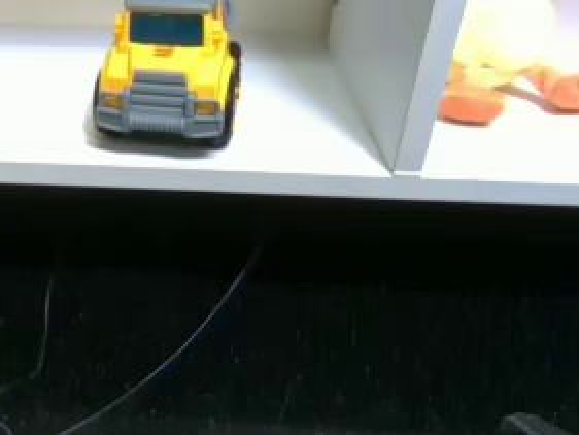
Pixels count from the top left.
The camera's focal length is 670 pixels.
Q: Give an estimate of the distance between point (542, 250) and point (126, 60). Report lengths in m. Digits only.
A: 0.289
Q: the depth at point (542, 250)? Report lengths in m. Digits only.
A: 0.449
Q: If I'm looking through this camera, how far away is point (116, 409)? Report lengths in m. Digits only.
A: 0.287
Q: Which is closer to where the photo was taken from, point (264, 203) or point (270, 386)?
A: point (270, 386)
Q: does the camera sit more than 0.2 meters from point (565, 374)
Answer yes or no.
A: Yes
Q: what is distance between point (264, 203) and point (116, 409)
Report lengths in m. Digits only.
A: 0.201
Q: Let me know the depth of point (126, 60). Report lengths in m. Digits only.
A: 0.283
